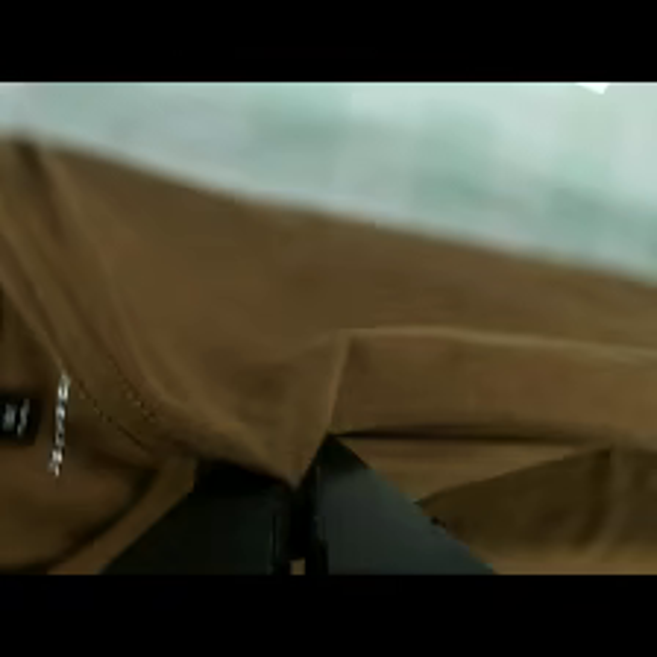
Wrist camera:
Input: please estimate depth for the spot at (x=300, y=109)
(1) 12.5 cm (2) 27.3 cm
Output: 2
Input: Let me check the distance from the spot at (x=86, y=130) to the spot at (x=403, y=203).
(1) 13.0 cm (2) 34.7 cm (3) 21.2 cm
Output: 1
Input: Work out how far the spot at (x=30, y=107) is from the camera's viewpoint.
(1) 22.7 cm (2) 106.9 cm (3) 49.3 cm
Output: 1
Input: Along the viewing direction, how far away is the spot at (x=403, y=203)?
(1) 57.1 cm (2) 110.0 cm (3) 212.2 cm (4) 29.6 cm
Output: 4
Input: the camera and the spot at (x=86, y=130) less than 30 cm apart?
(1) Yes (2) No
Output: 1
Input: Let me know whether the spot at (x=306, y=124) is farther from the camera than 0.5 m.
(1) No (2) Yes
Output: 1
